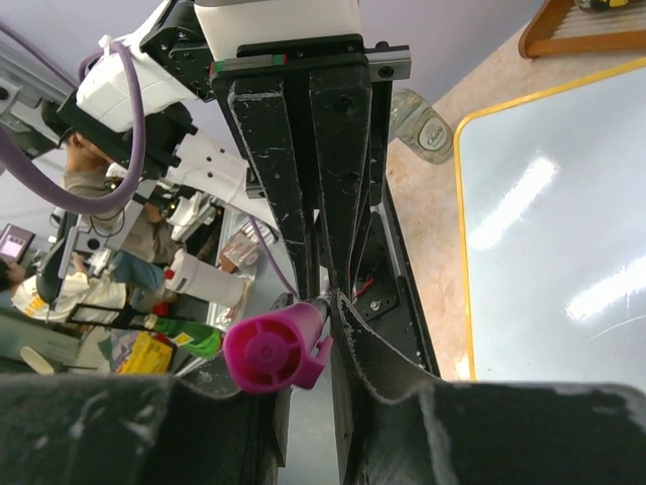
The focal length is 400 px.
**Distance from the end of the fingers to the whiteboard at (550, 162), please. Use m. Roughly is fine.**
0.26 meters

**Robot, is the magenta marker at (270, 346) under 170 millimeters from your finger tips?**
yes

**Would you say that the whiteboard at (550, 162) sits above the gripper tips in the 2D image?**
yes

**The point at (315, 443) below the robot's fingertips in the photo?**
yes

